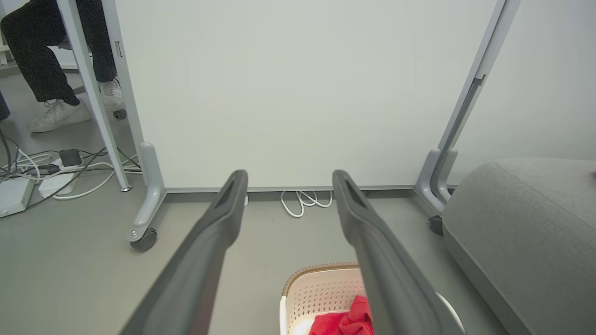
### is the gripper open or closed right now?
it's open

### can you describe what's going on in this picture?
two dark gripper fingers reach out over a light basket with red fabric in it, sitting on a grey floor. behind it is a big white board on a wheeled frame, with a grey upholstered piece of furniture on the right. on the left you can see someone's legs in dark pants and white shoes, near a bunch of cables and power strips.

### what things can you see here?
a basket with red cloth, a white board on wheels, a grey upholstered seat, cables and power strips, a person's legs and shoes, and the gripper fingers.

### What is the depth value of the surface at <448, 150>?
81.8cm.

### Estimate how far from the lens the basket located at <321, 290> is.
Its depth is about 48.0cm.

### Which of the surface at <432, 137> or the surface at <308, 303> is the shorter distance from the camera?
Pretty sure it's the surface at <308, 303>.

### does the surface at <352, 111> exceed 50cm in distance from the camera
(yes/no)
yes

